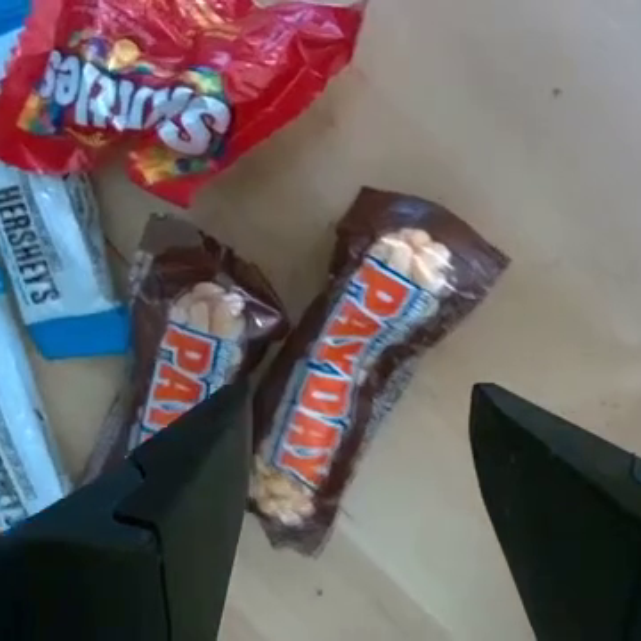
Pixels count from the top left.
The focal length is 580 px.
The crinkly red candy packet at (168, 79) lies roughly 82 mm from the fingertips.
